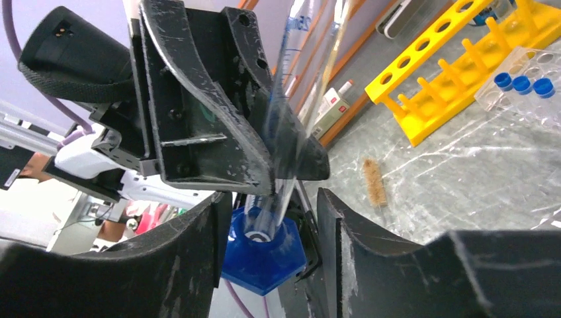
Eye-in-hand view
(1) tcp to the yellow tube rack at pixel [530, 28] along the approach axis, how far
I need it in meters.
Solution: 0.272 meters
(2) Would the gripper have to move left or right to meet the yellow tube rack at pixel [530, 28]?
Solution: right
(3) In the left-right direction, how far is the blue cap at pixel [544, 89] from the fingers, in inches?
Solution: 9.3 inches to the right
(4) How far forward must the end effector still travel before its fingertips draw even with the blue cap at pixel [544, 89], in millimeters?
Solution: 130 millimeters
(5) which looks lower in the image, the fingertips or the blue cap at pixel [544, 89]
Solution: the fingertips
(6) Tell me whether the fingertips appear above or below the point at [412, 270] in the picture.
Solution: above
